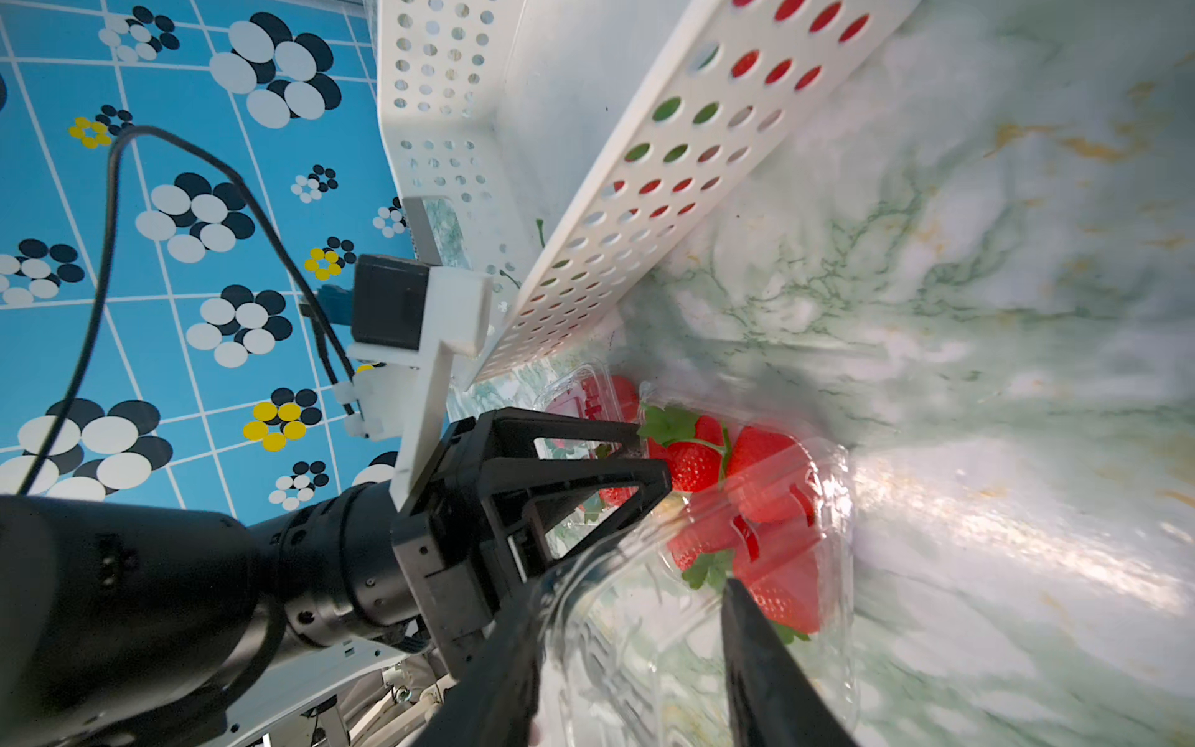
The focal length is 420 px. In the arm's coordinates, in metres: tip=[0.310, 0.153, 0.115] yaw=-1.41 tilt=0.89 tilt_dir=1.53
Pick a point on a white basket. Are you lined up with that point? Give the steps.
White basket: at (524, 91)
Spot straight below the gripper: (823, 460)
Error right in the image ~ -0.224 m
Error up in the image ~ 0.157 m
Image right, in the arm's axes = (cos(yaw), sin(yaw)) = (cos(-1.41), sin(-1.41)) = (0.160, -0.987)
Image up, in the arm's axes = (-sin(yaw), cos(yaw)) = (0.987, 0.160)
Move = error right * image right + error up * image up = -0.224 * (0.160, -0.987) + 0.157 * (0.987, 0.160) = (0.119, 0.246) m
Target = tip + move = (0.310, 0.153) + (0.119, 0.246) = (0.429, 0.399) m
Length of the move = sqrt(0.119**2 + 0.246**2) = 0.273 m
Lined up (within 0.02 m)? 0.273 >= 0.02, so no
